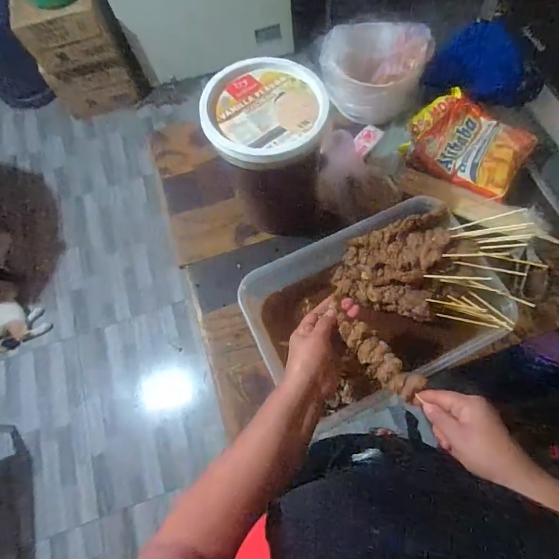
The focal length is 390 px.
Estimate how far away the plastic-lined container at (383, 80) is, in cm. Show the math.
Edge pixels: (319, 54), (433, 54)
Real size ~ 22.2 cm
Size in the image = 433 - 319 = 114 px
Distance = focal length * real size / size in the image = 390 * 22.2 / 114 = 75.9 cm
